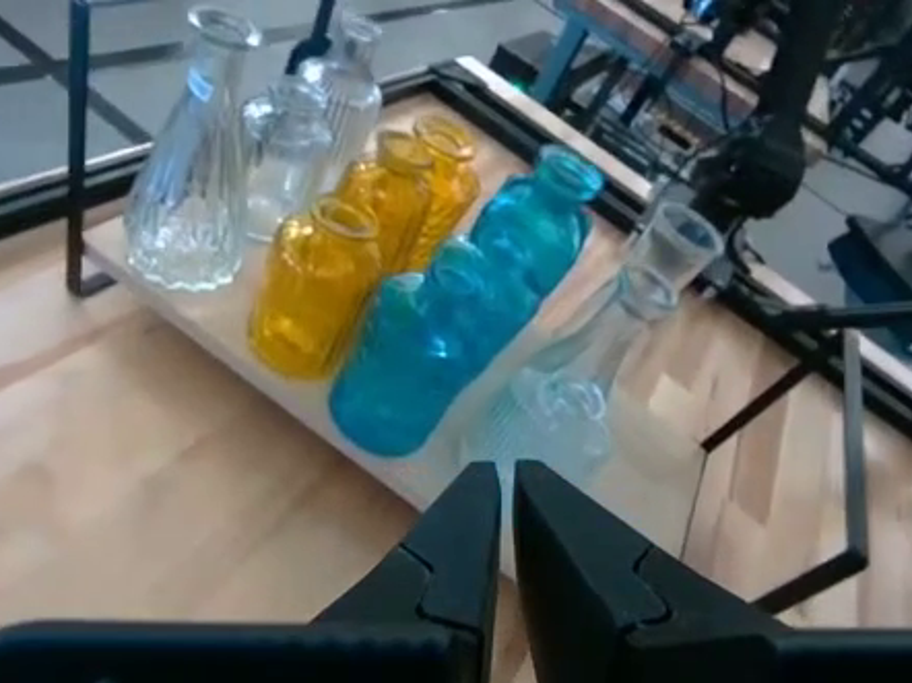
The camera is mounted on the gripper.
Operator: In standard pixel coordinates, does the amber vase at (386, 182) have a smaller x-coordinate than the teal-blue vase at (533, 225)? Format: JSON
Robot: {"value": "yes"}
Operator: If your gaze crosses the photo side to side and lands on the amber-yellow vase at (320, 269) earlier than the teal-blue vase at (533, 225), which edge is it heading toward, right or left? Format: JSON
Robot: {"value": "right"}
